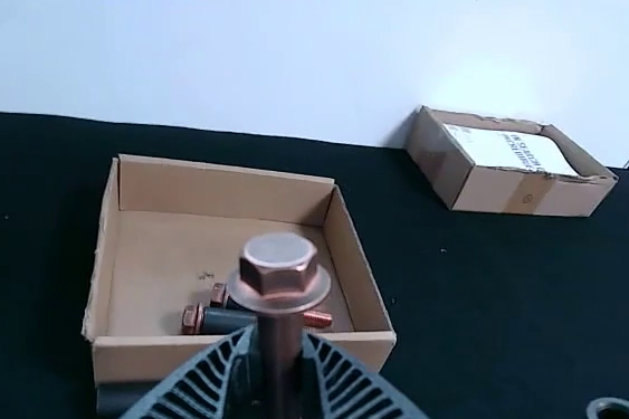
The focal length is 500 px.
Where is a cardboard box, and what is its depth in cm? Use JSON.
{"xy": [468, 187], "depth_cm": 56.9}
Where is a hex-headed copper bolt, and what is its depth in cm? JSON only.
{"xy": [279, 282], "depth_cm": 10.5}
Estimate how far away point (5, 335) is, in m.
0.32
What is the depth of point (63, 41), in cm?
50.9
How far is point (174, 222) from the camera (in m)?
0.46
